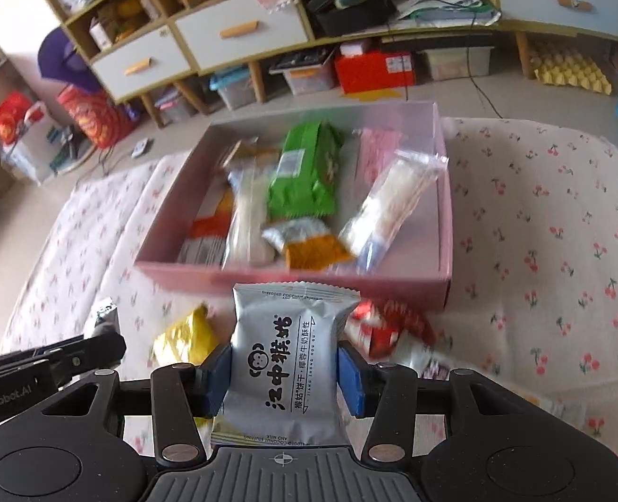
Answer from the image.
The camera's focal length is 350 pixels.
depth to the spot at pixel <143, 3>: 886mm.
the spot at pixel <397, 156> camera depth: 279mm.
the spot at pixel <542, 247> distance from viewpoint: 236mm.
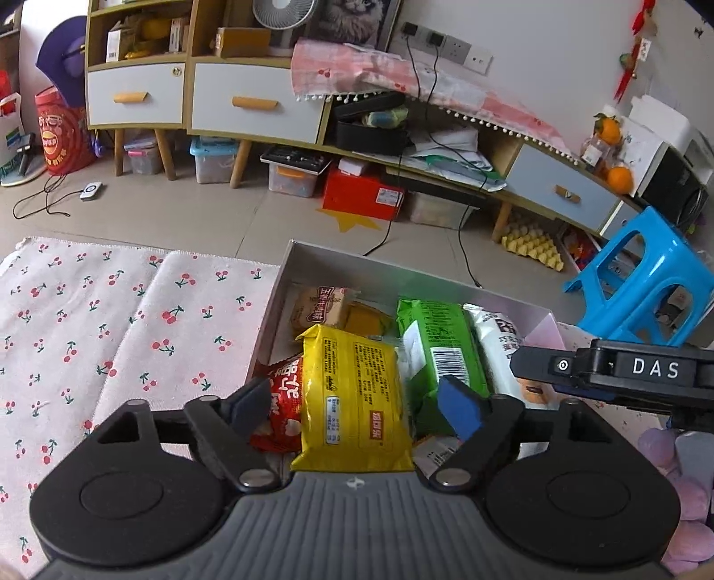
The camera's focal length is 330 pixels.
depth to the spot at pixel <248, 267>: 277mm.
the spot at pixel <546, 50> camera depth: 731mm.
the spot at pixel <143, 109> distance from viewpoint: 683mm.
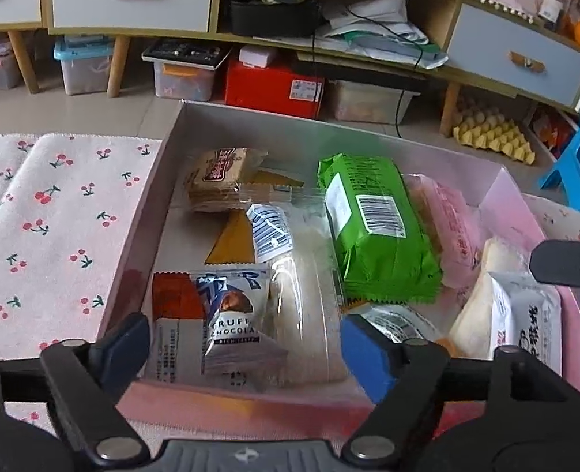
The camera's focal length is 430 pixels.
depth to the spot at pixel <37, 377>: 81mm.
the spot at pixel <135, 390> camera depth: 138mm.
the spot at pixel <300, 19> distance from viewpoint: 829mm.
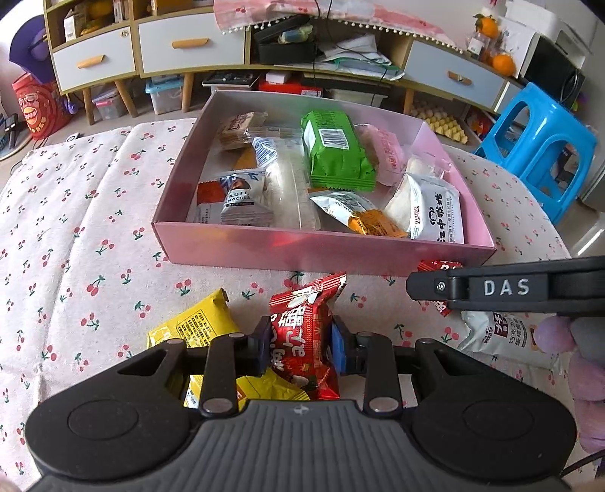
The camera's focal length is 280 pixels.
depth to the spot at pixel <71, 215>: 201mm.
the spot at pixel <101, 97> camera depth: 761mm.
the spot at pixel <282, 134> distance from viewpoint: 244mm.
